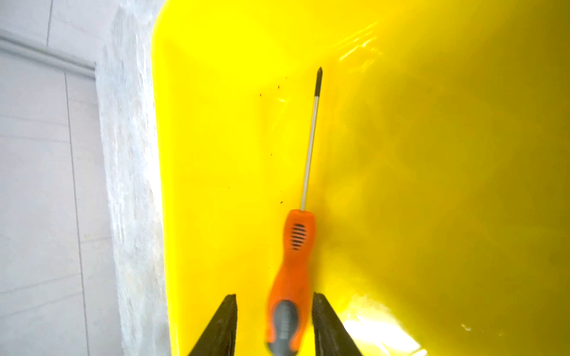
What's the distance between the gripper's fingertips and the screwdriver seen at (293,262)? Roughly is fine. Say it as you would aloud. three centimetres
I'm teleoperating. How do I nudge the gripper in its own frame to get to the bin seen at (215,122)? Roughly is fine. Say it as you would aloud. left by four centimetres; up by seven centimetres; forward by seven centimetres
